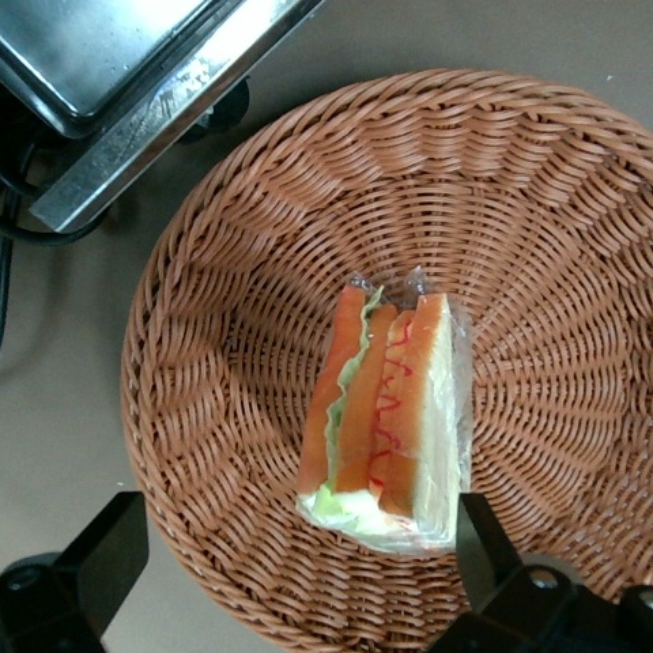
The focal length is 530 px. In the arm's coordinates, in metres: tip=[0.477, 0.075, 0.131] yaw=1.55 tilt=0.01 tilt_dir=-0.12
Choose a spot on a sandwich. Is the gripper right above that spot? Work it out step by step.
Sandwich: at (378, 479)
Spot straight below the gripper: (307, 488)
Error right in the picture ≈ 0.023 m
Error up in the picture ≈ 0.005 m
Picture right, in the arm's axes = (cos(yaw), sin(yaw)) = (cos(1.55), sin(1.55)) = (0.021, 1.000)
Picture up, in the arm's axes = (-sin(yaw), cos(yaw)) = (-1.000, 0.021)
Move = error right · picture right + error up · picture up = 0.023 · (0.021, 1.000) + 0.005 · (-1.000, 0.021) = (-0.005, 0.023) m
Target = tip + move = (0.477, 0.075) + (-0.005, 0.023) = (0.472, 0.098) m
Length of the move = √((-0.005)² + 0.023²) = 0.024 m
Lined up (within 0.02 m)? 0.024 ≥ 0.02, so no
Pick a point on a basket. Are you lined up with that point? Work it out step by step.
Basket: at (588, 250)
Spot straight below the gripper: (307, 488)
Error right in the picture ≈ 0.136 m
Error up in the picture ≈ 0.072 m
Picture right, in the arm's axes = (cos(yaw), sin(yaw)) = (cos(1.55), sin(1.55)) = (0.021, 1.000)
Picture up, in the arm's axes = (-sin(yaw), cos(yaw)) = (-1.000, 0.021)
Move = error right · picture right + error up · picture up = 0.136 · (0.021, 1.000) + 0.072 · (-1.000, 0.021) = (-0.069, 0.138) m
Target = tip + move = (0.477, 0.075) + (-0.069, 0.138) = (0.408, 0.213) m
Length of the move = √((-0.069)² + 0.138²) = 0.154 m
Lined up (within 0.02 m)? 0.154 ≥ 0.02, so no
